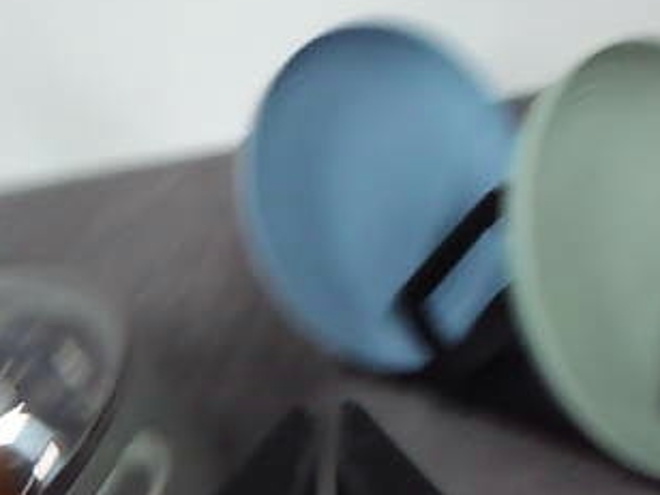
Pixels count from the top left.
The real-world distance between the point at <466, 264> and the point at <277, 337> is approximately 6 inches.
The z-distance from the camera to the point at <277, 172> is 20 inches.
The point at <530, 378> sits 21 inches from the camera.
The point at <103, 421> has a depth from the camera of 17 inches.
In camera coordinates, the point at <277, 337> has a depth of 25 inches.
Seen from the camera, the point at <466, 264> lies at a depth of 23 inches.
The point at <69, 56> appears at a camera distance of 34 inches.
